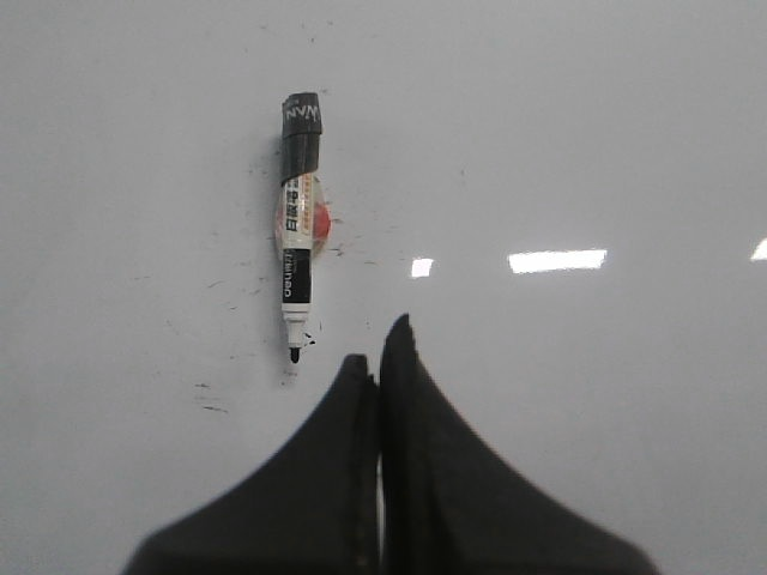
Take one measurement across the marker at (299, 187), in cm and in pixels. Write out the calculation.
Actual span: about 13.8 cm
Opposite edges: (294, 362), (303, 93)
Span in the image = sqrt((303 - 294)^2 + (362 - 93)^2) = 269 px
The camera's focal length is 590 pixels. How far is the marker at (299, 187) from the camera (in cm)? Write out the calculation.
Depth = focal length * actual span / span in the image = 590 * 13.8 / 269 = 30.3 cm
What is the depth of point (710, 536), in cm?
29.5
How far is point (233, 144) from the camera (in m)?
0.330
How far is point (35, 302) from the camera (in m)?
0.313
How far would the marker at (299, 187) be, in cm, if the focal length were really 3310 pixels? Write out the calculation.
Depth = focal length * actual span / span in the image = 3310 * 13.8 / 269 = 169.8 cm
